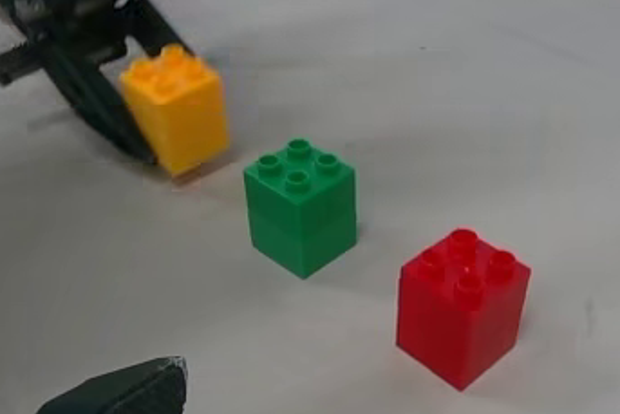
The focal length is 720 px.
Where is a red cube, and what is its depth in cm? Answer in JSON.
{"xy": [463, 302], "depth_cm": 21.2}
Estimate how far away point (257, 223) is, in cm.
27.2
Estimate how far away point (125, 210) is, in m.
0.300
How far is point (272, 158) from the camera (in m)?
0.263
